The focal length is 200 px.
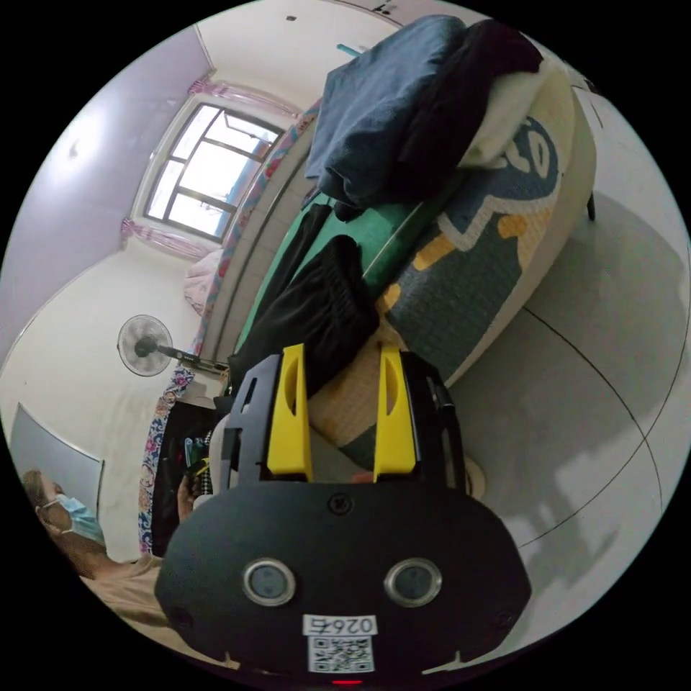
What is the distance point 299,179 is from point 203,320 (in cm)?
167.0

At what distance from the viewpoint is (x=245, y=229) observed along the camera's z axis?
145.8 cm

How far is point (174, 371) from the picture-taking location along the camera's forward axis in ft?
6.082

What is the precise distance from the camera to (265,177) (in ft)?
3.985

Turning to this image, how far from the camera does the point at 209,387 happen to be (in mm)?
2127

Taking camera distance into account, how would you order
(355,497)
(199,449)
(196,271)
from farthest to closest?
(196,271)
(199,449)
(355,497)

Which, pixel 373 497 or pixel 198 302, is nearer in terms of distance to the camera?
pixel 373 497

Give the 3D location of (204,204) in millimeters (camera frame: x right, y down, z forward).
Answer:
(-2629, -2695, 2565)

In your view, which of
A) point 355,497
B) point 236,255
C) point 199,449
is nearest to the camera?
point 355,497

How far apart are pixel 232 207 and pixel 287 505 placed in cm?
439.7

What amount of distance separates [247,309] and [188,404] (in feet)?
4.074

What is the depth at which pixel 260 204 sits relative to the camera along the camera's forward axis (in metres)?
1.363

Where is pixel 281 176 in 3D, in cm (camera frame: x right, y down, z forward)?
(-54.0, -144.3, 125.8)

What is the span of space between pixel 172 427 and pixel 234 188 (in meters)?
3.872

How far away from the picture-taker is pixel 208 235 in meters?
2.965

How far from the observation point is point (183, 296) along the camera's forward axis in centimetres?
265.4

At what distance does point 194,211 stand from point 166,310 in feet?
6.419

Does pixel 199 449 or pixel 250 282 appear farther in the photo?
pixel 250 282

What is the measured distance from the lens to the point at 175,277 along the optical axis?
2699 millimetres

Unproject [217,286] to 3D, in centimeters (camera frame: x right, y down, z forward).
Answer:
(-126.8, -63.1, 167.8)

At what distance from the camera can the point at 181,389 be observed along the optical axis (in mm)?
1785

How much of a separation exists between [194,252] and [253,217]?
8.547 ft

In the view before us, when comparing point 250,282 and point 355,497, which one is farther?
point 250,282
